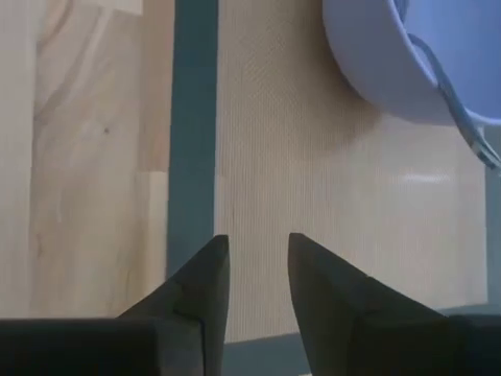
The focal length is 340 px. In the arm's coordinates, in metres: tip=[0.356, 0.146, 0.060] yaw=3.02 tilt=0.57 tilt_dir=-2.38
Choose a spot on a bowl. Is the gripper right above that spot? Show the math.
Bowl: at (495, 38)
Where the gripper would land: (196, 234)
Error right in the picture ≈ 0.183 m
Error up in the picture ≈ 0.124 m
Picture right, in the arm's axes = (cos(yaw), sin(yaw)) = (cos(3.02), sin(3.02)) = (-0.993, 0.121)
Picture up, in the arm's axes = (-sin(yaw), cos(yaw)) = (-0.121, -0.993)
Move = error right × picture right + error up × picture up = 0.183 × (-0.993, 0.121) + 0.124 × (-0.121, -0.993) = (-0.197, -0.101) m
Goal = tip + move = (0.356, 0.146) + (-0.197, -0.101) = (0.159, 0.045) m
Distance to move = √((-0.197)² + (-0.101)²) = 0.221 m
Lined up (within 0.02 m)? 0.221 ≥ 0.02, so no
